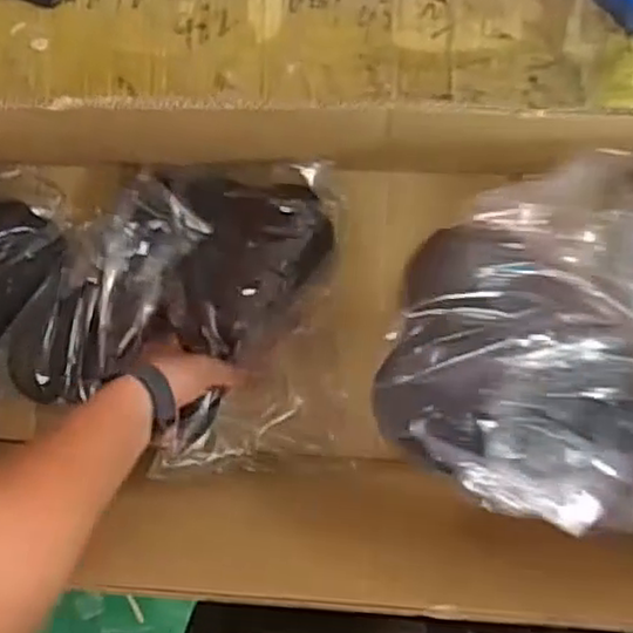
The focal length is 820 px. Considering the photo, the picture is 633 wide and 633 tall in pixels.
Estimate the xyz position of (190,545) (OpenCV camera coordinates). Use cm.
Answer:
(-9.1, 16.5, 59.0)

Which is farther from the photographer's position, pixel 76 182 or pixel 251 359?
pixel 76 182

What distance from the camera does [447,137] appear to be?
58.2cm

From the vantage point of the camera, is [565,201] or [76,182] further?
[76,182]

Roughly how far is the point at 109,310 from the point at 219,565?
0.292 meters

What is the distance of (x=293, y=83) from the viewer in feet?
2.073

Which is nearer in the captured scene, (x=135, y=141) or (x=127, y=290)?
(x=135, y=141)

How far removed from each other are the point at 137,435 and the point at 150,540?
0.250 ft

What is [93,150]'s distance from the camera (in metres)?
0.614

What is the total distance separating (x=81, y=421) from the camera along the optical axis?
0.545 meters

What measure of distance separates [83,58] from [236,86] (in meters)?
0.126

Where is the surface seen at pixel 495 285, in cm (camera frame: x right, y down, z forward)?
(11.1, -1.9, 51.1)

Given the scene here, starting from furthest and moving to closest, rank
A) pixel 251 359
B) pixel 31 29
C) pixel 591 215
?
pixel 251 359 → pixel 31 29 → pixel 591 215

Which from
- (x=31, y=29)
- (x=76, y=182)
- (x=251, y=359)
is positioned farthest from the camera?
(x=76, y=182)

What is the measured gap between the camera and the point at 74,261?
793mm

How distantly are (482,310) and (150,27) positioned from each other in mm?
350

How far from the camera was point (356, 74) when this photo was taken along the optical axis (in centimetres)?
62.9

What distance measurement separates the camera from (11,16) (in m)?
0.647

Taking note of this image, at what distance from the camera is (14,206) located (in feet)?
2.459

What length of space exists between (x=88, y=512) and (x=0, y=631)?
13.0cm

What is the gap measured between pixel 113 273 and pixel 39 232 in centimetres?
7.7

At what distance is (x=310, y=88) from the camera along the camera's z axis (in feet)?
2.067

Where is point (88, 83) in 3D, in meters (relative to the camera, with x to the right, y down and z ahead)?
(-0.183, -0.186, 0.648)
